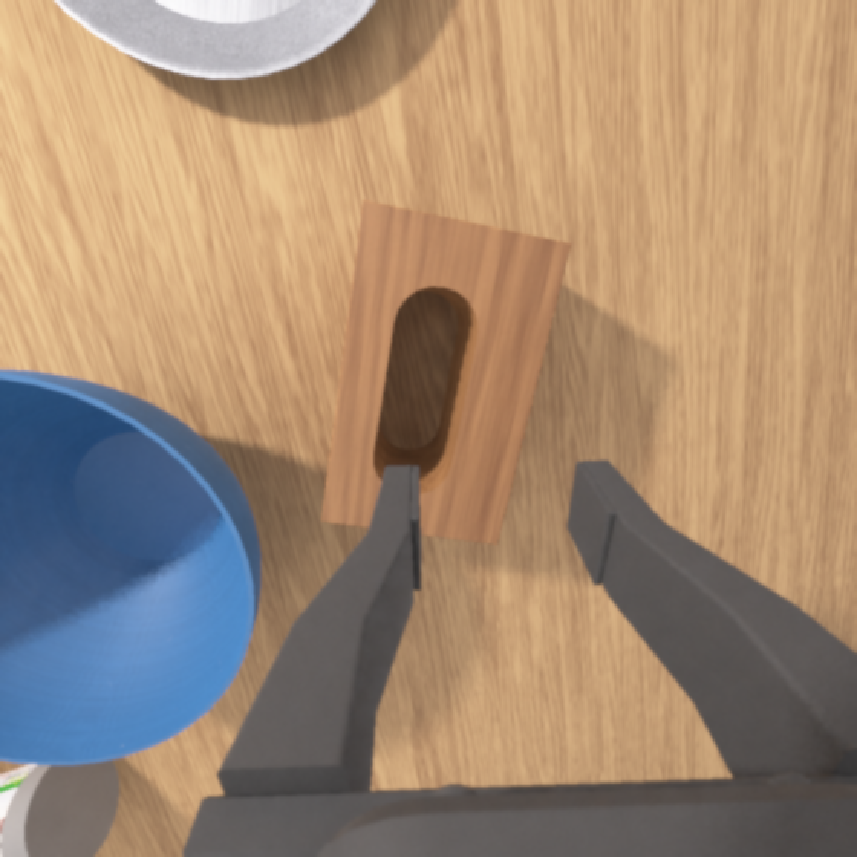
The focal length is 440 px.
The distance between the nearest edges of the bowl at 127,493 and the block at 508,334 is 2.8 cm.
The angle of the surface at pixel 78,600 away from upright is 36°.
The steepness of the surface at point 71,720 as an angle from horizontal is 76°.
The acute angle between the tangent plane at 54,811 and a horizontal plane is 90°.
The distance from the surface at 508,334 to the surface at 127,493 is 23.4 cm.
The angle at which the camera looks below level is 74°.
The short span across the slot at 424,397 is 3.5 cm.
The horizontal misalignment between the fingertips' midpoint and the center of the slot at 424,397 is 2.1 cm.
